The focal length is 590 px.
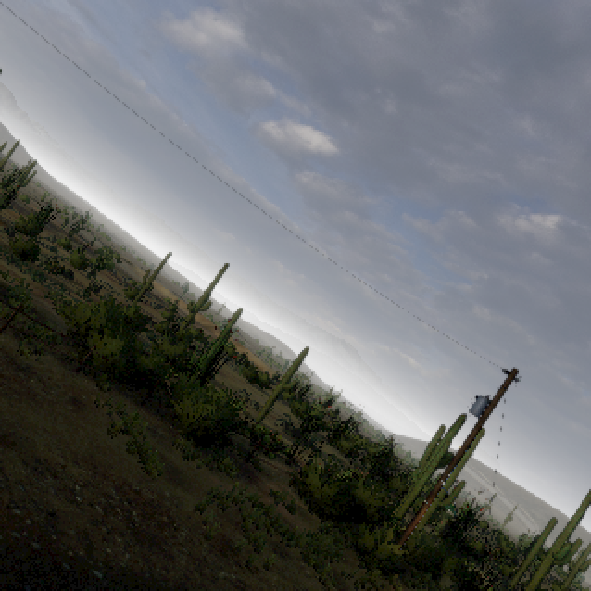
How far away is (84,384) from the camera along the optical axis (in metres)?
15.8

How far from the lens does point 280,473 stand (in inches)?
932

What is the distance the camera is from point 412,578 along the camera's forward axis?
22614 millimetres

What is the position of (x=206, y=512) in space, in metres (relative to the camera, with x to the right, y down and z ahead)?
(-2.15, 5.06, 14.05)

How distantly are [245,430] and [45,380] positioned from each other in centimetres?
1450

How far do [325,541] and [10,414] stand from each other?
10480 mm

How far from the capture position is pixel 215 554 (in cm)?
1223

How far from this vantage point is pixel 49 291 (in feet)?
97.2

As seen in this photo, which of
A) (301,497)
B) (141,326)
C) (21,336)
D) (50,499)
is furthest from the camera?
(141,326)

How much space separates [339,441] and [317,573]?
42667 millimetres

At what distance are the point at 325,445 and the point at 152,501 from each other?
149 ft

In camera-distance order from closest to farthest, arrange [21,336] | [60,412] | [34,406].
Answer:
[34,406], [60,412], [21,336]

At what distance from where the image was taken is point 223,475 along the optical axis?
58.8 feet

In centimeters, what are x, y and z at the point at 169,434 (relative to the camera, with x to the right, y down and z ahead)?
(-383, 414, 1765)

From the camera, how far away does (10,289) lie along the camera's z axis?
2200 cm

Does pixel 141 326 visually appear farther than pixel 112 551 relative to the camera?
Yes

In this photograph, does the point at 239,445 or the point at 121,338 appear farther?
the point at 239,445

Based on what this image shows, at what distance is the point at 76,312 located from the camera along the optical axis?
1854 centimetres

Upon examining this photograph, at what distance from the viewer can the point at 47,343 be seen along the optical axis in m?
15.6

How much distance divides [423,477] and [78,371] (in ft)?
73.3

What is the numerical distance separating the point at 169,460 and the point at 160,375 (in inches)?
180

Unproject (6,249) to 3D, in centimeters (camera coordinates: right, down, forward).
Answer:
(-1903, -301, 3681)

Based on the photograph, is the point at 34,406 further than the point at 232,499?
No
